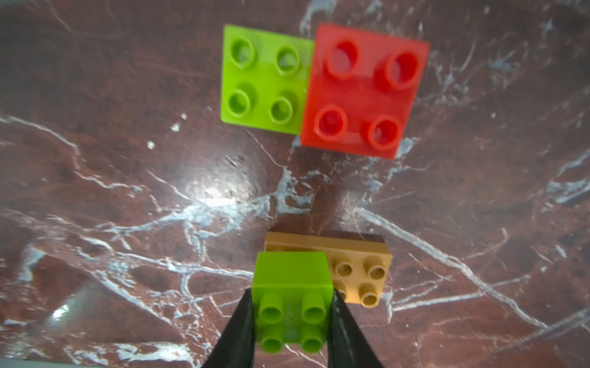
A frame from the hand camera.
[request] i need to know: does the red square brick at <364, 89> go farther from the camera or closer to the camera when it's moved to the tan oblong brick at <361, 271>?
[reply] Farther
[request] Toward which side of the frame must the tan oblong brick at <361, 271> be moved to get to the flat lime-green square plate at <264, 79>? Say left or right.
[reply] Left
[request] Is the gripper to the left or right of the red square brick at <364, 89> in the image?
[reply] Left
[request] is the flat lime-green square plate at <264, 79> down or up from the lime-green square studded brick at <292, 277> in the frame
[reply] Up
